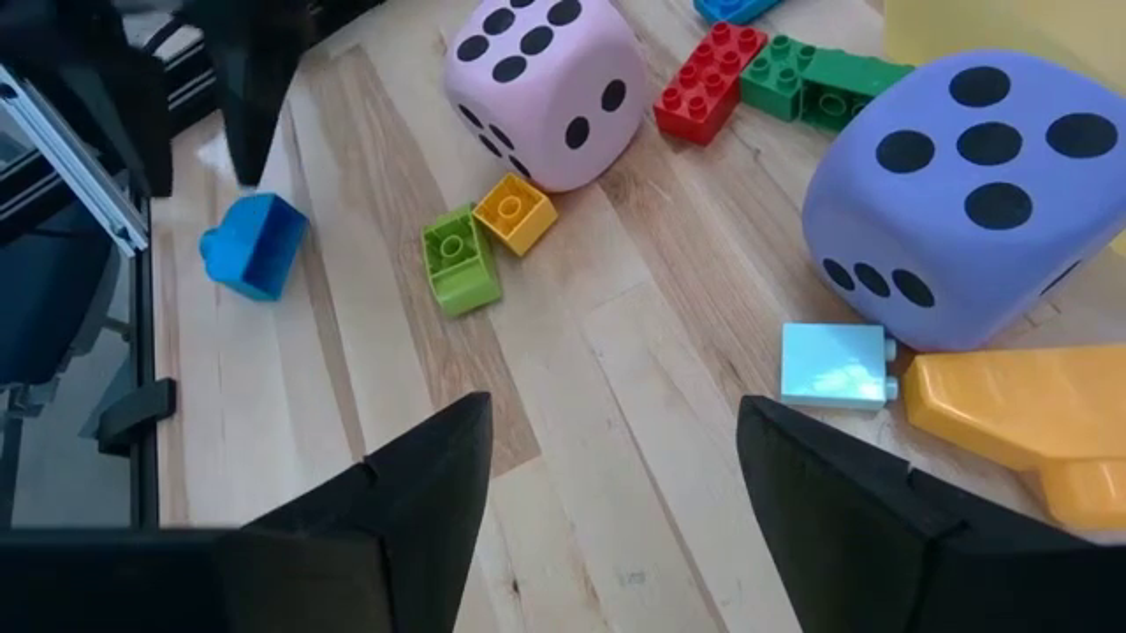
Does the red block at x=697, y=102 miss out on being the more distant of it and the yellow block at x=1026, y=405 from the lens?
(A) no (B) yes
=> A
Would the purple die at x=968, y=196 be in the half of this photo touching the neighbouring image if the neighbour went on the left?
(A) yes (B) no
=> B
Suppose the small light-blue block at x=838, y=357 and the green block at x=454, y=245 swapped spots. In the image, which side of the small light-blue block at x=838, y=357 would the green block at x=454, y=245 then be on: right or left?
(A) right (B) left
=> A
Suppose a hand passes sideways just in front of the lens, blocking the pink die at x=546, y=67 later than the yellow block at x=1026, y=405. From which side, right or left, did it enter?
(A) left (B) right
=> B
If a box is put right beside the green block at x=454, y=245 on its right-hand side in the picture, is it horizontally closer to the purple die at x=968, y=196 than the green block at x=454, y=245 is?
(A) no (B) yes
=> B
Does the pink die at x=546, y=67 sit sideways between the small light-blue block at x=838, y=357 and the image's left edge?
(A) no (B) yes
=> B
